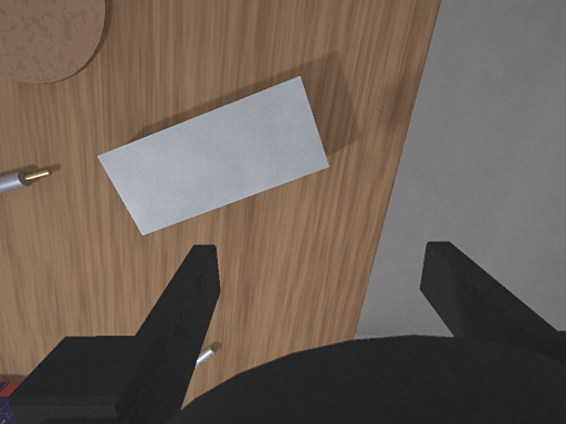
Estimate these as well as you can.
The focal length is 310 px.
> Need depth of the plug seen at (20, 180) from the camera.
200 millimeters
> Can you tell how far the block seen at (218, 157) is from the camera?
183 millimeters
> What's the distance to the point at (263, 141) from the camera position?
181 millimeters
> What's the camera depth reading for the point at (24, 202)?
215 millimeters
